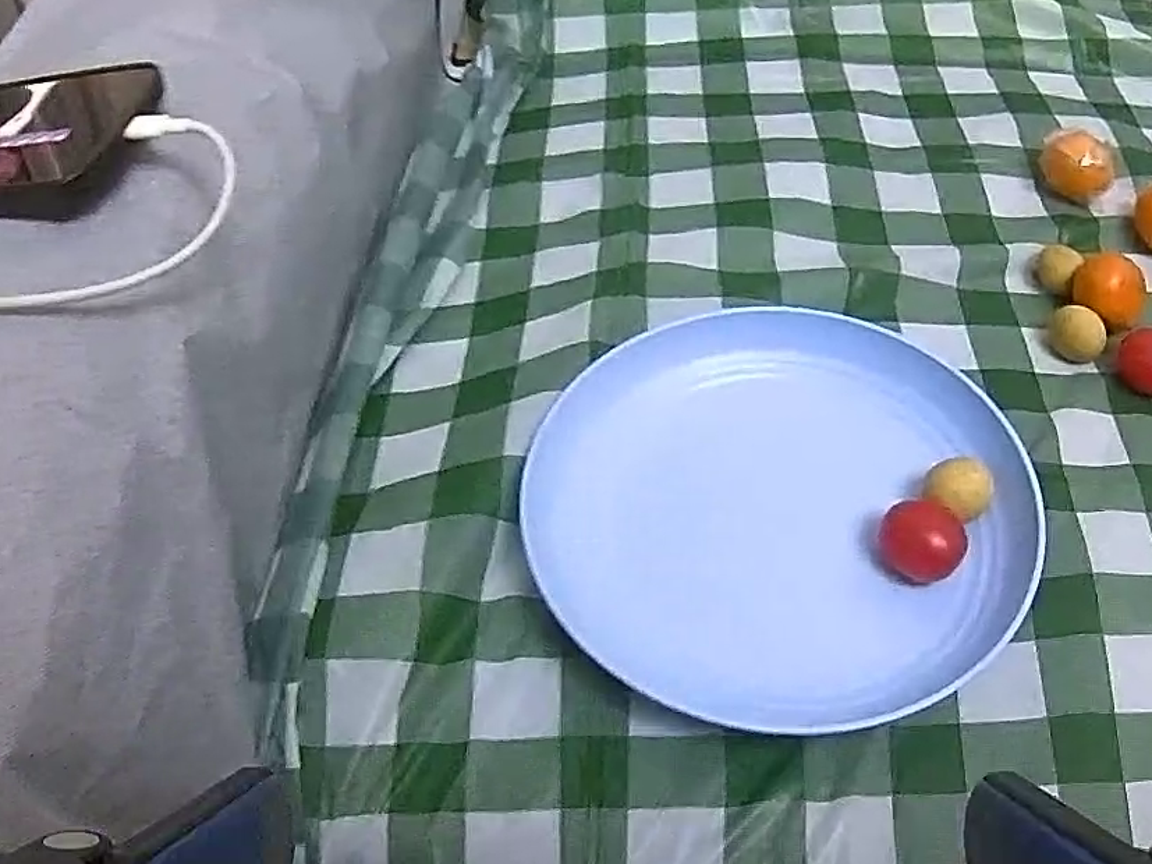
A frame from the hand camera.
Q1. The red fruit seen at (924, 538) would linger in the frame longest under a pan in which direction, right or left?
A1. right

Q2. To get the red fruit seen at (924, 538) centred in the shot as soon as possible, should the camera turn left or right?
A2. right

